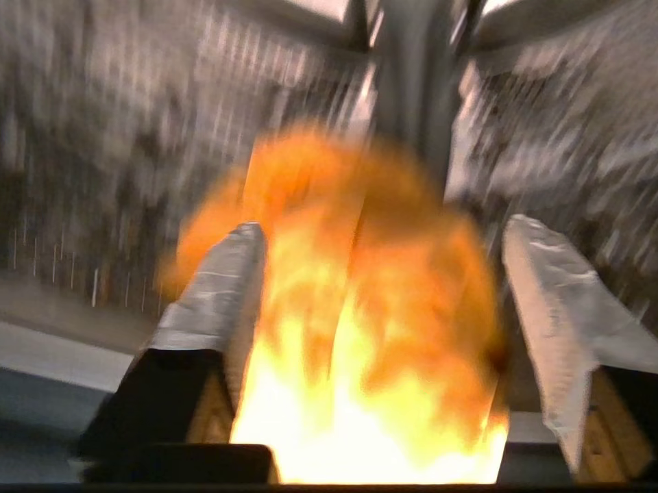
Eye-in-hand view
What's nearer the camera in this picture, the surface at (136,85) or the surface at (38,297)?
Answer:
the surface at (38,297)
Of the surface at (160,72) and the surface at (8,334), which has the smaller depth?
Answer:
the surface at (8,334)
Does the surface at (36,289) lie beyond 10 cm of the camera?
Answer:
yep
